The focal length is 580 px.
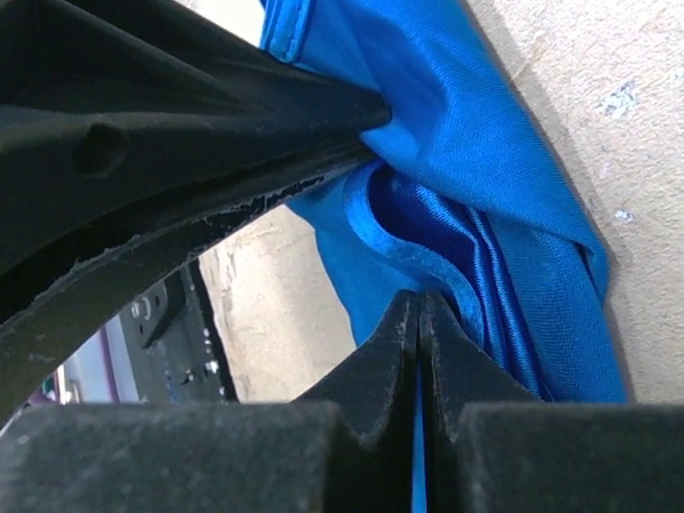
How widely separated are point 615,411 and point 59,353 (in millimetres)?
101

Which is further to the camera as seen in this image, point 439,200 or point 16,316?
point 439,200

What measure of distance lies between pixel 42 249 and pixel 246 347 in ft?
0.576

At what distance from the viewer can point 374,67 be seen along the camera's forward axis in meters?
0.139

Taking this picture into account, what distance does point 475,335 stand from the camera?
0.408 ft

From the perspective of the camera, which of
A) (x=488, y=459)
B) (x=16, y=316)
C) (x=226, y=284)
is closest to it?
(x=488, y=459)

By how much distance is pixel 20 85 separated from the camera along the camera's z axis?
11.3 cm

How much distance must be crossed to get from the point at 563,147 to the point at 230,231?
7.5cm

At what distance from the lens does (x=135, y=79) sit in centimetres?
12.6

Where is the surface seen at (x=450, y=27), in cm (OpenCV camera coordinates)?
(2.4, -5.1, 12.4)

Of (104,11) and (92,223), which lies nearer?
(92,223)

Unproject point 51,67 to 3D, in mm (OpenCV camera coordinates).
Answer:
(-57, -38, 122)

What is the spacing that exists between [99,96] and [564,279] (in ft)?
0.325

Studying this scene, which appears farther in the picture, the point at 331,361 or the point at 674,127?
the point at 331,361

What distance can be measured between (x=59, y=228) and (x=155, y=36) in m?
0.066

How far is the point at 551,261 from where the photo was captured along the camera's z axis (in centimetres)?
11.3

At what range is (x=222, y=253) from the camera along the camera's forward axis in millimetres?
283

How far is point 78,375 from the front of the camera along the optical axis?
552 millimetres

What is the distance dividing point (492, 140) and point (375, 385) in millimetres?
60

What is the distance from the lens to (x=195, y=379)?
12.52 inches

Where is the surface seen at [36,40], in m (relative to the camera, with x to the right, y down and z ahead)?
(-0.058, -0.041, 0.118)

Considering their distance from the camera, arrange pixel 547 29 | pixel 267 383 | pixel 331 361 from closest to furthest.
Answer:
pixel 547 29
pixel 331 361
pixel 267 383

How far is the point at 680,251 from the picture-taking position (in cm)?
9.9
